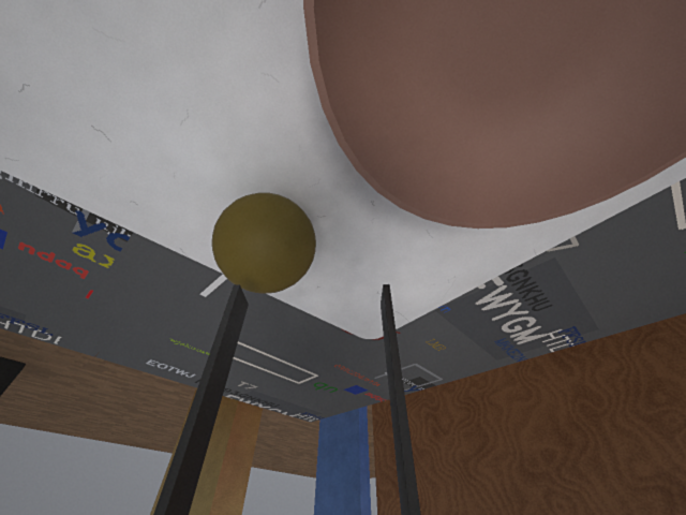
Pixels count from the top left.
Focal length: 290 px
Relative to the camera, is the spot at x=165, y=52 farther off than the spot at x=174, y=357?
No
Relative to the camera, is the spot at x=180, y=114 farther off than the spot at x=453, y=442?
No
Relative to the camera, is the bowl at x=502, y=101 farther off than the spot at x=378, y=437?
No
Relative to the camera, is the spot at x=332, y=152 farther off than the spot at x=266, y=330?
No
Measure how far the bowl at x=502, y=101 and the ball at x=264, y=243 are from each other. Use cm.
12.9 centimeters
Checking: how far is the ball at x=264, y=243 from my camera right now (cm)?
13.6 centimeters
What's the straight distance from the spot at x=174, y=357 over to the spot at x=266, y=330 (cm)?
13.7 centimeters
